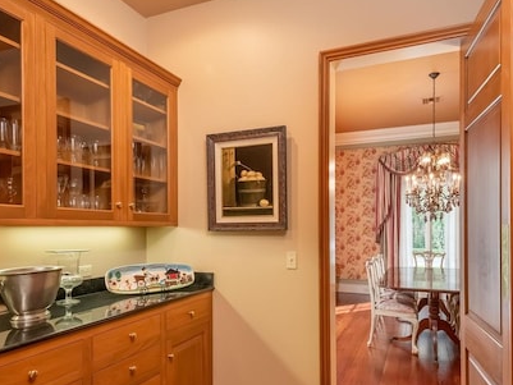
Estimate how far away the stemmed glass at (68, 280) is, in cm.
204.1
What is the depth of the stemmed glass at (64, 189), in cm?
190.0
